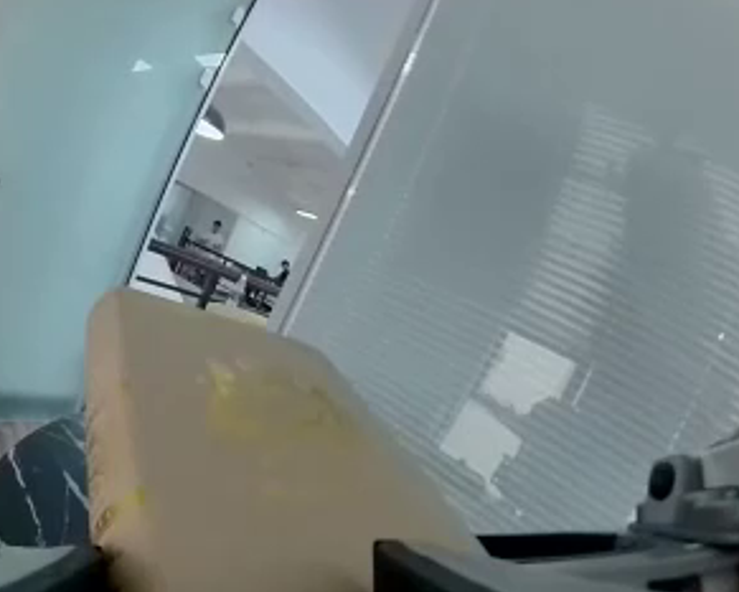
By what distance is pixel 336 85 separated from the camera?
2297mm

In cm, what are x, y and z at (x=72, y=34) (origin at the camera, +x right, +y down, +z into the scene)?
(-92.2, -97.6, 96.6)

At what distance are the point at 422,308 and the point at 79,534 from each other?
2.616 feet

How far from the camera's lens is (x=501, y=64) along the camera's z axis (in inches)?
38.75

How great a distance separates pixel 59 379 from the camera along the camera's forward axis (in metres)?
1.292

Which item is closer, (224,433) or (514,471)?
(224,433)

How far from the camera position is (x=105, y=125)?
1.190 m

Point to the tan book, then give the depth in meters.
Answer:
(234, 588), 0.069 meters

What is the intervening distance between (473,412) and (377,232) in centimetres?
49.3

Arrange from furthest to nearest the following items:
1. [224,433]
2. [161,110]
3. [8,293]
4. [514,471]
[161,110] → [8,293] → [514,471] → [224,433]

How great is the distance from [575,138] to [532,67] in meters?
0.233

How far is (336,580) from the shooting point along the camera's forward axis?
0.294ft

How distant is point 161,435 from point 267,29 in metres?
2.274

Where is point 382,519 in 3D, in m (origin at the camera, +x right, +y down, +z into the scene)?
(0.008, 0.075, 0.120)

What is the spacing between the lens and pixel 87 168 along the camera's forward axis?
117.8 cm

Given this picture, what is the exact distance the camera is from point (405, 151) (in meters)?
1.039

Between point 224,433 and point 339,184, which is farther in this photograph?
point 339,184

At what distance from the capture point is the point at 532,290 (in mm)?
834
